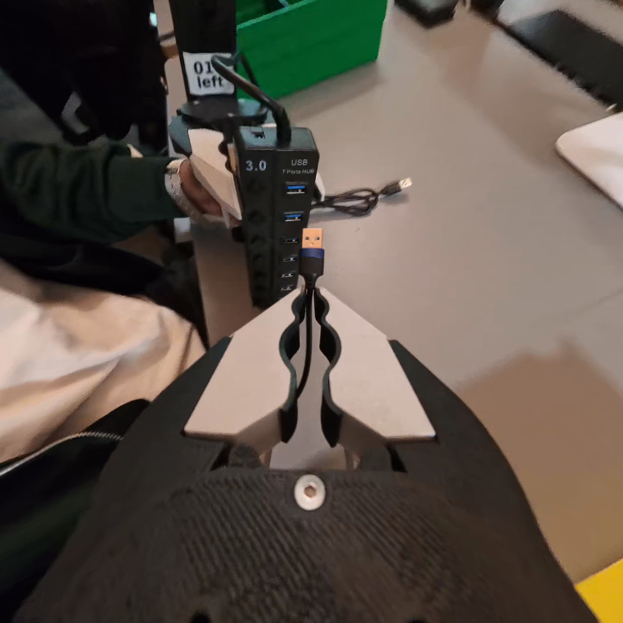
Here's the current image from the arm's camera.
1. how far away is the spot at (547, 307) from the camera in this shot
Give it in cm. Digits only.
25.8
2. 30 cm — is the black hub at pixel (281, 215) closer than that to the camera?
yes
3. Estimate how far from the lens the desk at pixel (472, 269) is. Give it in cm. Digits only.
28.4
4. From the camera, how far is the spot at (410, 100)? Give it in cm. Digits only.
40.4
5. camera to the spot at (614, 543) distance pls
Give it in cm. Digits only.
18.8
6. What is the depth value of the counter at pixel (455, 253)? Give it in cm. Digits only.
29.4
